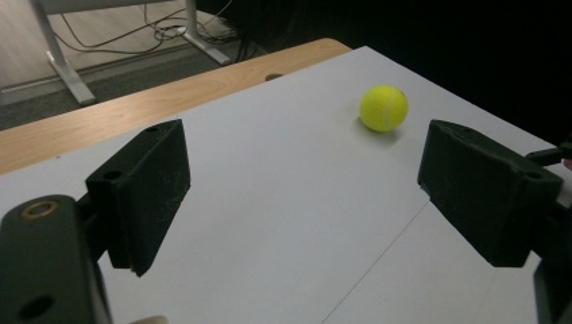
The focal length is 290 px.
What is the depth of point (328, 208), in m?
0.32
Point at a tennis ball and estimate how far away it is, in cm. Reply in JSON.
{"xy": [383, 105], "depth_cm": 39.3}
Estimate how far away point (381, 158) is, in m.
0.39
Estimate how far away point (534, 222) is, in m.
0.07
